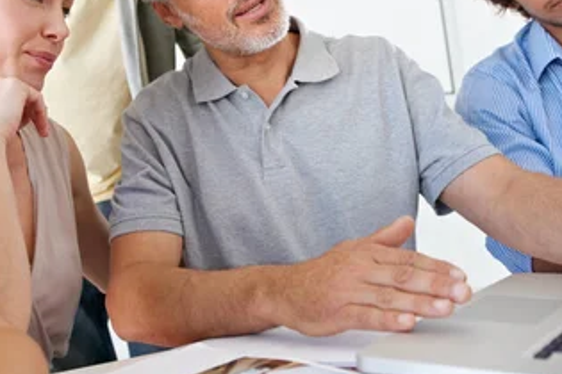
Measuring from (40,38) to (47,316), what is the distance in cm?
46

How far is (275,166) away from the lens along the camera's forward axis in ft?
4.43

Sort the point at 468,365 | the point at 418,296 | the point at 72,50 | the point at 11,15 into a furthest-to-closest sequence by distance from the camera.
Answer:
the point at 72,50 > the point at 11,15 > the point at 418,296 > the point at 468,365

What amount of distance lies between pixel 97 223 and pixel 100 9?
2.33ft

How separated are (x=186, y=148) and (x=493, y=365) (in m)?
0.85

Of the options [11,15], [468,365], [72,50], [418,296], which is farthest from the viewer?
[72,50]

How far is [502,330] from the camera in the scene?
74 centimetres

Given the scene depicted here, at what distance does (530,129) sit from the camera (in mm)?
1741

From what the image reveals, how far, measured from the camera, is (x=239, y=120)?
138 cm

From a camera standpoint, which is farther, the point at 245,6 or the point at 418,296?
the point at 245,6

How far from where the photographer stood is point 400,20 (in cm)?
310

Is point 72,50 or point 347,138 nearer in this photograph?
point 347,138

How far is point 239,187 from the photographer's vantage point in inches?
53.1

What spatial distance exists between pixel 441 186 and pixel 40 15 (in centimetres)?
73

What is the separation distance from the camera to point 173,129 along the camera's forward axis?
4.55ft

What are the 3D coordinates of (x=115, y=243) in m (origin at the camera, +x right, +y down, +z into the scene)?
(-0.27, 0.09, 1.27)

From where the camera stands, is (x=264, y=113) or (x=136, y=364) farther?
(x=264, y=113)

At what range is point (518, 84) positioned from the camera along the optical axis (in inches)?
69.4

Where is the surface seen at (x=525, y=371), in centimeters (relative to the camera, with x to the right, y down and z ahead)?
(19, 14, 61)

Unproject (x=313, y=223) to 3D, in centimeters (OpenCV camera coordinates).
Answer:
(6, 6, 136)

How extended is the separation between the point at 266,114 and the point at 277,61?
0.14 metres

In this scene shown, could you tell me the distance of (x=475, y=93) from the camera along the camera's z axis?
1772 mm

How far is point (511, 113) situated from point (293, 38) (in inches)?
21.2
